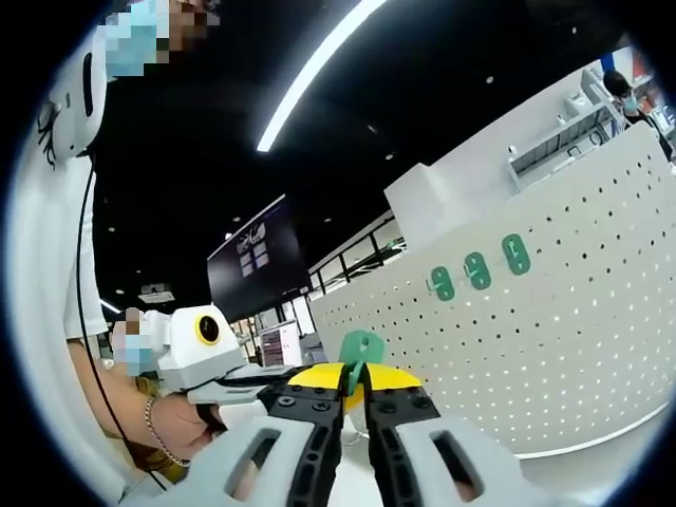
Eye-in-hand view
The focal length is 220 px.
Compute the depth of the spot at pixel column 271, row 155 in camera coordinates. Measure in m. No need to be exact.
roughly 2.2 m
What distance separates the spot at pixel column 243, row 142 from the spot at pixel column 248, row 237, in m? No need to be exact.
roughly 1.7 m
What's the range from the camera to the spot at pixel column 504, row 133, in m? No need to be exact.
roughly 1.9 m
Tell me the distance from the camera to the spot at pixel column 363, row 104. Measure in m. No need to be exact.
roughly 1.9 m
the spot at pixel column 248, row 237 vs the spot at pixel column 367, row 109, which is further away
the spot at pixel column 367, row 109
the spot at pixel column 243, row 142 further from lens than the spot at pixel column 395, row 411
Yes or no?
yes
